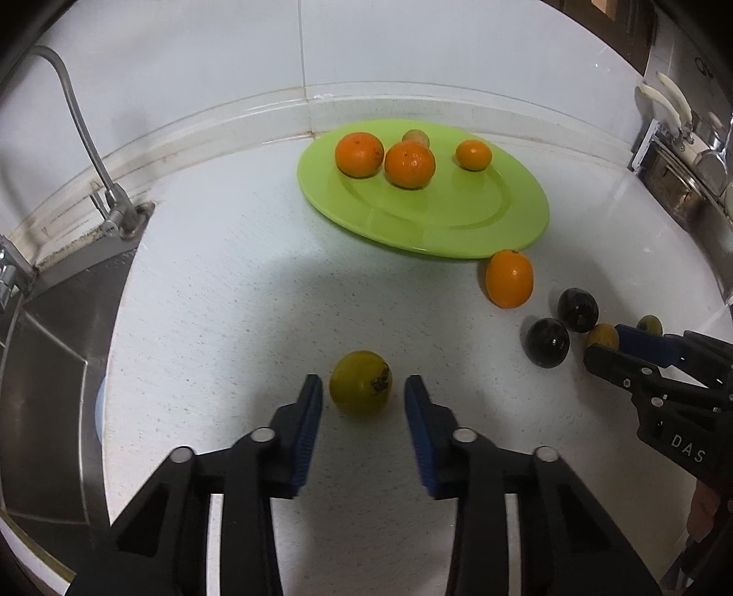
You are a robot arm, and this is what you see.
### Please work out how wide the yellow-green fruit is. Answer in m.
around 0.026 m

### Which has the lower depth value, the yellow-green fruit or the green plate?
the yellow-green fruit

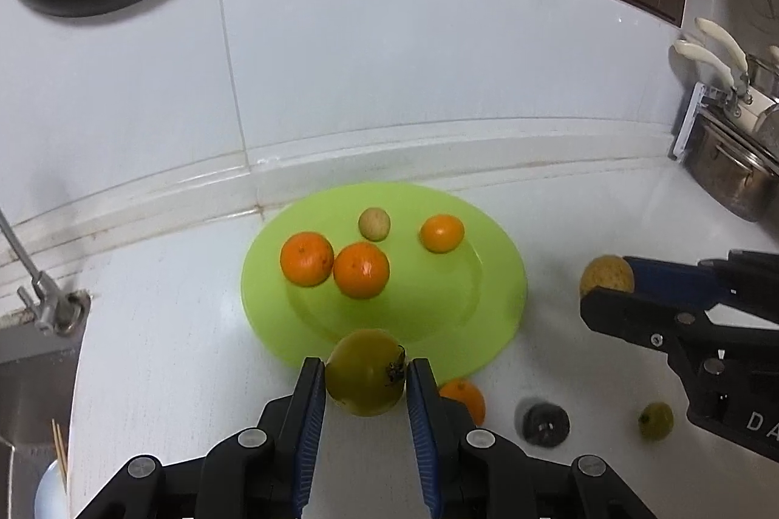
### Which has the lower depth value, the pale round fruit @ (x=373, y=222) or the yellow-green fruit @ (x=363, y=379)?
the yellow-green fruit

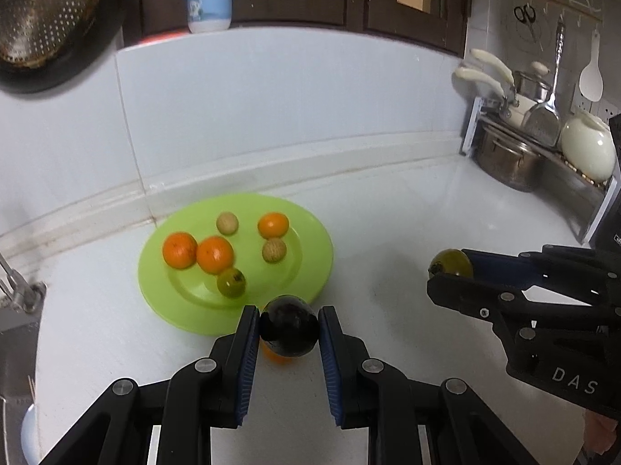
### Which has the lower depth value, the small green fruit @ (x=231, y=282) or the lime green plate?
the small green fruit

